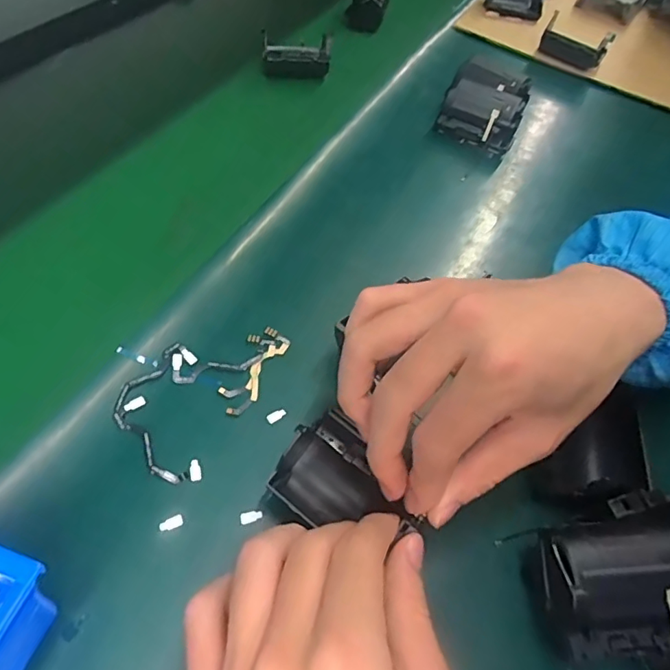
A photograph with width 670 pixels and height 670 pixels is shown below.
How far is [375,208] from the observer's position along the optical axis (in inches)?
15.60

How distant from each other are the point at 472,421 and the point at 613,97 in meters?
0.520

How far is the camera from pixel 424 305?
8.73 inches

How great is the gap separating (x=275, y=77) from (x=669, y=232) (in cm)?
39.9

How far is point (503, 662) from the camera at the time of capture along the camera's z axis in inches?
9.89

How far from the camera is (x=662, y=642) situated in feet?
0.790

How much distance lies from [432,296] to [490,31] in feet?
1.673

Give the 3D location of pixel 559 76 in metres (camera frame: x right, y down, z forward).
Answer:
(0.253, -0.292, 0.560)

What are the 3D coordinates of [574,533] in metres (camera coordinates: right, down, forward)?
(0.113, 0.092, 0.253)

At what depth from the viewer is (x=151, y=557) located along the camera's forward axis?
25.0 cm

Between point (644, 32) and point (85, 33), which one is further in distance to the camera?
point (644, 32)

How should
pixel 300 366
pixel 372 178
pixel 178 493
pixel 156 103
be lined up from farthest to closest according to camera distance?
pixel 156 103, pixel 372 178, pixel 300 366, pixel 178 493

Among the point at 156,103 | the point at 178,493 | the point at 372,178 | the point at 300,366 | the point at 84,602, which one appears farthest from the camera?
the point at 156,103

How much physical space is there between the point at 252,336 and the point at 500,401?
0.561 ft

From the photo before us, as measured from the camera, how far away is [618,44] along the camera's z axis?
66.1cm

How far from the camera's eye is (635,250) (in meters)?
0.263

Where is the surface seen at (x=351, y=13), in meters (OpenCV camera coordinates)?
(0.018, -0.367, 0.559)

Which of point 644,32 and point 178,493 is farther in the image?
point 644,32

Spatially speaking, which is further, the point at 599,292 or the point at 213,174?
the point at 213,174

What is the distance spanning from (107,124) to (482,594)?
23.79 inches

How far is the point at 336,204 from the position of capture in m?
0.389

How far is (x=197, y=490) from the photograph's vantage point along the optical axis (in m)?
0.269

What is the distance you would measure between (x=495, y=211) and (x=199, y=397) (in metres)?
0.279
